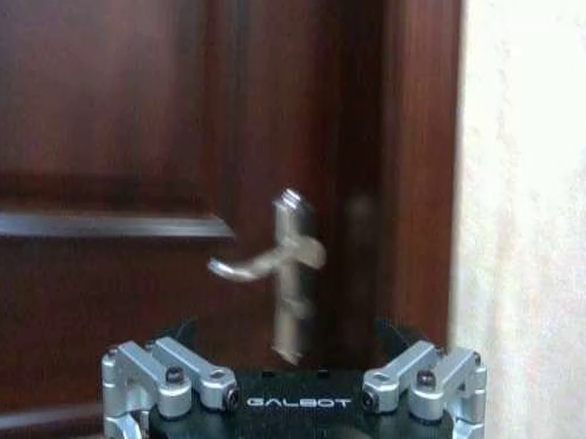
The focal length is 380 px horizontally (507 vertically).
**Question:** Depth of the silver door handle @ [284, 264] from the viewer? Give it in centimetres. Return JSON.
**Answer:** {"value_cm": 42.0}

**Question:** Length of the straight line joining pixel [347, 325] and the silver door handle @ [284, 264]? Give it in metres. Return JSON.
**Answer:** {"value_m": 0.086}

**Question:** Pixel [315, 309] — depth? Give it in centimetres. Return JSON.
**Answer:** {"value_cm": 44.1}

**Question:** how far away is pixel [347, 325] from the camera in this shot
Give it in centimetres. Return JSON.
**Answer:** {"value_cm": 42.2}

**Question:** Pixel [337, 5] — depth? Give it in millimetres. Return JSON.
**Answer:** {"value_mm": 443}

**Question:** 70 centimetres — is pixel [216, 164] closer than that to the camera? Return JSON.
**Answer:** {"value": true}

